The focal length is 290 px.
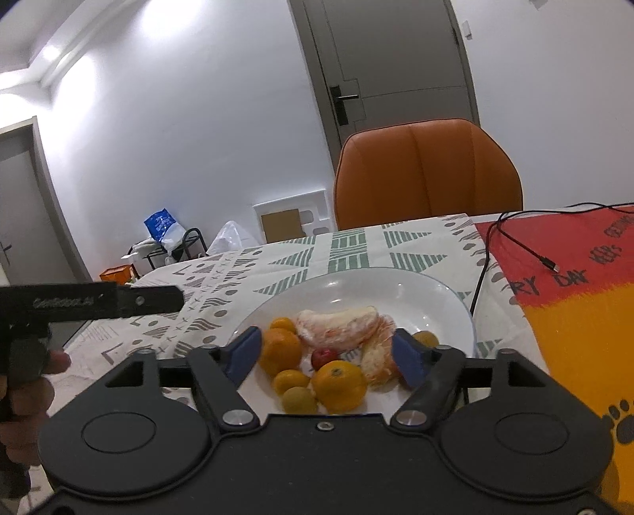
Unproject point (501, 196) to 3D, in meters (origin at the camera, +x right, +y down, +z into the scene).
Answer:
(0.424, -0.159, 0.615)

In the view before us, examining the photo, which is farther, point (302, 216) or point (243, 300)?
point (302, 216)

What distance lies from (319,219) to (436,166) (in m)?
1.120

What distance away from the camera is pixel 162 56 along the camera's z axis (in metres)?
1.367

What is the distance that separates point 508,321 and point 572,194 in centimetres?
86.8

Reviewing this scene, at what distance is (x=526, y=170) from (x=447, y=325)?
1180 millimetres

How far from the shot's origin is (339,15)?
47.38 inches

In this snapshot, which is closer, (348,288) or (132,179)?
(348,288)

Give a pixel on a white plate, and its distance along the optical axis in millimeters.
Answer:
(436, 293), 248 millimeters

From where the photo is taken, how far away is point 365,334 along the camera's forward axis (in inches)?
9.43

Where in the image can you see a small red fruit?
(324, 357)

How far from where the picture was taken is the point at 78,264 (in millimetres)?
2001

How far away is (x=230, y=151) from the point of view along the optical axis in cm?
165.0

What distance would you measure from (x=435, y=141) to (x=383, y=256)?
1.485 feet

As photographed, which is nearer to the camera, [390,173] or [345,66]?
[390,173]

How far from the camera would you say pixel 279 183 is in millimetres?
1711

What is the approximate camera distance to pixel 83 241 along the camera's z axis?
207.7cm

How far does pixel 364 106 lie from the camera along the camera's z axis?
144.3 cm

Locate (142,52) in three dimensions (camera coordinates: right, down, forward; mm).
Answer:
(-1255, -1440, 1346)
